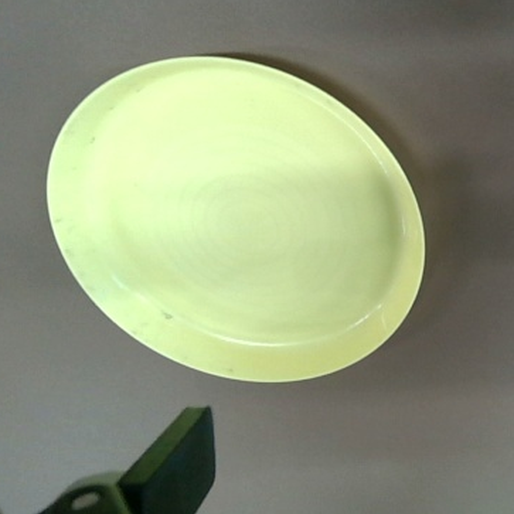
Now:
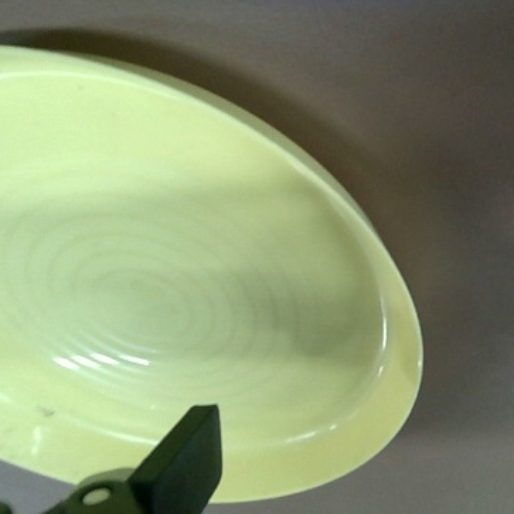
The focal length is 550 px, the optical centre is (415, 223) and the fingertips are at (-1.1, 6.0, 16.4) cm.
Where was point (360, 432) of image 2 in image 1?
[383, 318]
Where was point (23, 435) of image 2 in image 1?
[152, 328]
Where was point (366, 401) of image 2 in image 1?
[389, 298]
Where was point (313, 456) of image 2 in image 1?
[351, 341]
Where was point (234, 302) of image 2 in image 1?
[307, 233]
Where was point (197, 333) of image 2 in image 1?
[280, 258]
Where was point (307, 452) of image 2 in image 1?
[347, 339]
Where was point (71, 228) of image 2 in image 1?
[214, 179]
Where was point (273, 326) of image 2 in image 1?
[331, 250]
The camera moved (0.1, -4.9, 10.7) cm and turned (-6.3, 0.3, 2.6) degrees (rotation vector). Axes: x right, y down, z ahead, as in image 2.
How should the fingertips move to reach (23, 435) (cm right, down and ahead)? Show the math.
Same point in image 1: (152, 328)
Lens distortion: small
Without the rotation = (152, 328) rotated by (6.3, -0.3, -2.6) degrees = (156, 278)
Parallax in y = 278 - 435 = -157 px
Pixels from centre = 278 - 223 = 55 px
Depth = (focal length * move down - pixels from centre * move ahead) / parallax = (550 * (-4.9) - 55 * 10.7) / (-157) = (-2695 - 588.5) / (-157) = -3283.5 / (-157) = 20.9 cm
Right of the camera: about -15.1 cm
Down from the camera: about 8.2 cm
Offset = (right, down, depth) - fingertips = (-15.1, 8.2, 20.9) - (-1.1, 6.0, 16.4) = (-14.0, 2.2, 4.5) cm
Between the fingers? no
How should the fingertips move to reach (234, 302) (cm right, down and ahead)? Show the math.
Same point in image 1: (307, 233)
Lens distortion: small
Without the rotation = (307, 233) rotated by (6.3, -0.3, -2.6) degrees = (303, 177)
Parallax in y = 177 - 302 = -125 px
Pixels from centre = 177 - 223 = -46 px
Depth = (focal length * move down - pixels from centre * move ahead) / parallax = (550 * (-4.9) - (-46) * 10.7) / (-125) = (-2695 - (-492.2)) / (-125) = -2202.8 / (-125) = 17.6 cm
Right of the camera = (x - centre x) * depth / focal length = (234 - 415) * 17.6 / 550 = -5.8 cm
Down from the camera = (y - centre y) * depth / focal length = (302 - 223) * 17.6 / 550 = 2.5 cm
Offset = (right, down, depth) - fingertips = (-5.8, 2.5, 17.6) - (-1.1, 6.0, 16.4) = (-4.7, -3.5, 1.2) cm
Between the fingers? no
